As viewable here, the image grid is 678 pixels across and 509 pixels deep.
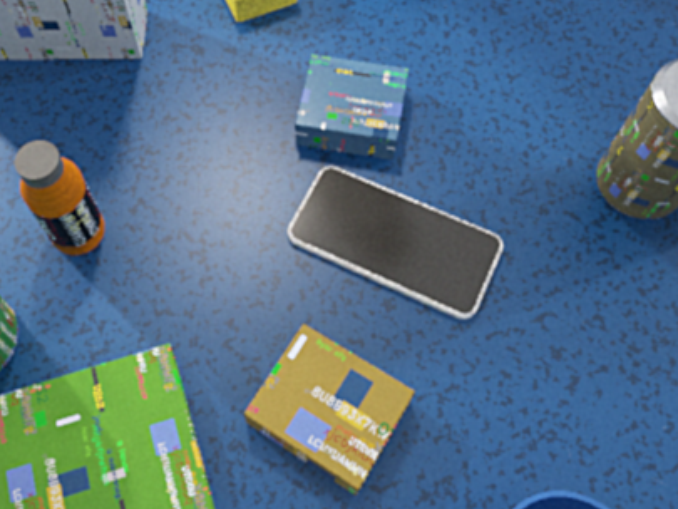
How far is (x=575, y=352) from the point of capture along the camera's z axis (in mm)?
588

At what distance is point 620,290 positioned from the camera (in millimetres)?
609

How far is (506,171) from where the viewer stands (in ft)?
2.12

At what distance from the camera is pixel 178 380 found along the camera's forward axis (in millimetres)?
543

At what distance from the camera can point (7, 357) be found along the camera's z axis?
55.7 centimetres

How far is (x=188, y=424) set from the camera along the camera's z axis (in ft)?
1.74

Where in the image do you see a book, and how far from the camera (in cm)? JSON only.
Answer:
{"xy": [59, 479], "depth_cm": 51.3}

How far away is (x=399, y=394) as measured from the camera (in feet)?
1.77

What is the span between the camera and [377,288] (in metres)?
0.60
